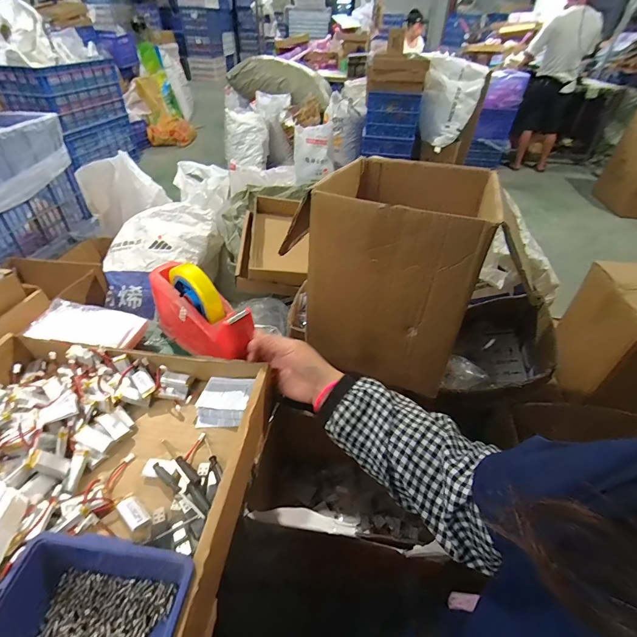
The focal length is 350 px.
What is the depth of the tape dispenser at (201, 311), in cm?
50.2
